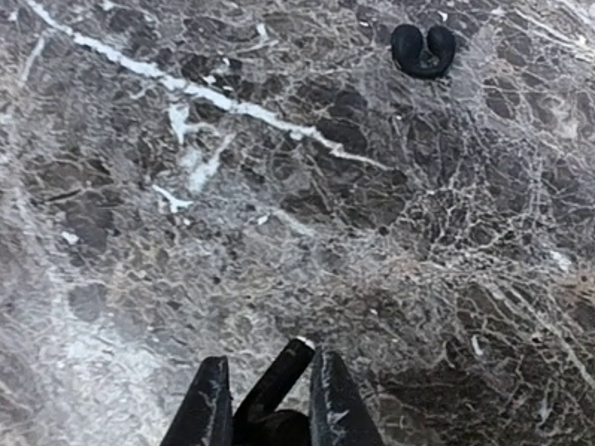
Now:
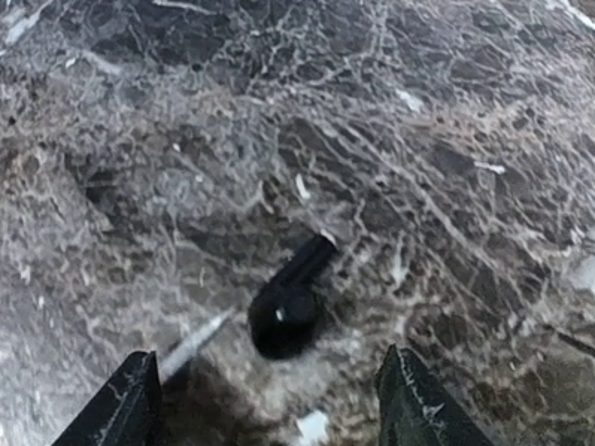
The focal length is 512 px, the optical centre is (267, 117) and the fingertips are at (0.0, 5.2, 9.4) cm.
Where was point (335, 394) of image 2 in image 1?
out of view
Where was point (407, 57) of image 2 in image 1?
[559, 215]
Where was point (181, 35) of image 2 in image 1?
[364, 193]
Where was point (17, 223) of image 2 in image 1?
[239, 377]
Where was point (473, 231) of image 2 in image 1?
out of view
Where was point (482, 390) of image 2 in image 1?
out of view
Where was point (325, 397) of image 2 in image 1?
out of view
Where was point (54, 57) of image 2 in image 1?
[245, 212]
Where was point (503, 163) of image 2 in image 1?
out of view
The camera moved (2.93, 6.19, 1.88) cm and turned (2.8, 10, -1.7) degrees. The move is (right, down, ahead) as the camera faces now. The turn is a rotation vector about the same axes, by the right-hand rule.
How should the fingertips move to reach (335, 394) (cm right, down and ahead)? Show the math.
Match in image 1: out of view, so can't triangulate
Depth ≈ 9.6 cm
Right of the camera ≈ 1.4 cm
Down from the camera ≈ 5.8 cm
Offset = (right, down, depth) − fingertips = (1.4, 5.8, 9.6) − (0.0, 5.2, 9.4) = (1.4, 0.6, 0.2) cm
Between the fingers? yes
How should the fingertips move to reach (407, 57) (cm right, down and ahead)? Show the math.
Match in image 1: (559, 215)
Lens distortion: too large to triangulate
Depth ≈ 14.8 cm
Right of the camera ≈ 4.2 cm
Down from the camera ≈ -1.8 cm
Offset = (right, down, depth) − fingertips = (4.2, -1.8, 14.8) − (0.0, 5.2, 9.4) = (4.2, -7.0, 5.4) cm
Between the fingers? no
